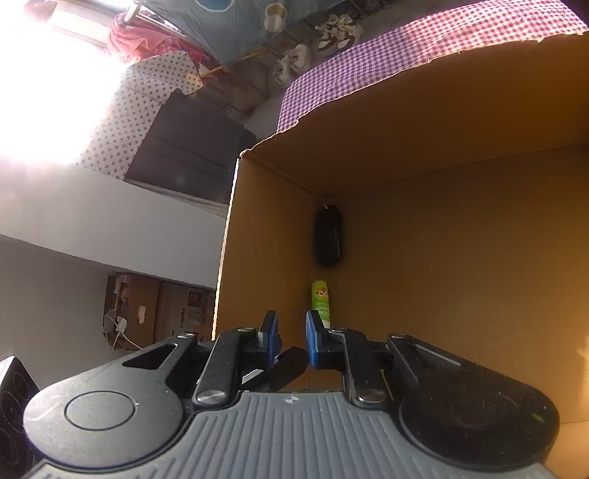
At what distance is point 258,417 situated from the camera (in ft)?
0.166

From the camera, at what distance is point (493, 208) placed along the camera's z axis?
0.532ft

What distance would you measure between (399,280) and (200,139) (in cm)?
104.2

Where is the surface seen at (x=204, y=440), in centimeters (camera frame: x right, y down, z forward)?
(-1.7, 3.7, 4.3)

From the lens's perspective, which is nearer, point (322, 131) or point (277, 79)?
point (322, 131)

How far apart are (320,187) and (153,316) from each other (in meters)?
0.890

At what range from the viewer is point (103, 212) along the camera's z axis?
688 mm

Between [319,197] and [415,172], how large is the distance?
0.099 m

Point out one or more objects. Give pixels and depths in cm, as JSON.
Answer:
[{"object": "purple checked cloth", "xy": [405, 48], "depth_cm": 24.9}, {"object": "open cardboard box", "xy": [236, 228], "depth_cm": 20.6}, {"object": "green glue stick", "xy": [321, 302], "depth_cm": 24.6}]

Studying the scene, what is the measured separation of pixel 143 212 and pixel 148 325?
0.407 m

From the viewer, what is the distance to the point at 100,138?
0.712 m

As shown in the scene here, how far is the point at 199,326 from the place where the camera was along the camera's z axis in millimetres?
1115

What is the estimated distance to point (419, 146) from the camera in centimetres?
17.5

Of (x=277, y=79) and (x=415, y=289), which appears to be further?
(x=277, y=79)

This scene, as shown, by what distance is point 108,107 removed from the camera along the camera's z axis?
71.7cm

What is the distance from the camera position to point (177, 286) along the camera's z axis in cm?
104.2

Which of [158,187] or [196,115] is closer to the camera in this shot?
[158,187]

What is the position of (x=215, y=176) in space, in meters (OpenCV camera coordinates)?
(-0.317, -0.304, 1.069)
